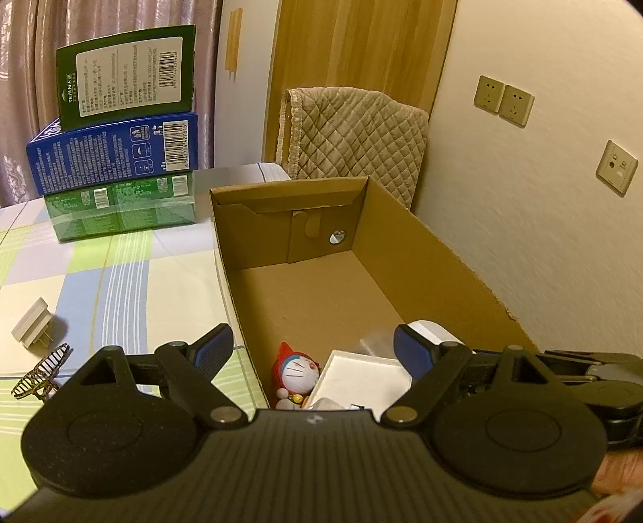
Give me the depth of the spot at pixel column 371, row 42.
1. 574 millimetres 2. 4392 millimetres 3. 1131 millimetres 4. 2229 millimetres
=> 1. 574 millimetres
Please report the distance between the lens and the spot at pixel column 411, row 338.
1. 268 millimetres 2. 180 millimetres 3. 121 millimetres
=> 3. 121 millimetres
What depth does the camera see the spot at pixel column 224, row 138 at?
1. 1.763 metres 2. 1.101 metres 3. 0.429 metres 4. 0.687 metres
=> 2. 1.101 metres
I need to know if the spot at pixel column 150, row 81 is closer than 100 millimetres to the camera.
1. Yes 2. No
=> 2. No
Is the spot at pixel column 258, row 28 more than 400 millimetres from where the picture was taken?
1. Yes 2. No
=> 1. Yes
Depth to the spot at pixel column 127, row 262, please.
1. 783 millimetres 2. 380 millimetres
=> 2. 380 millimetres
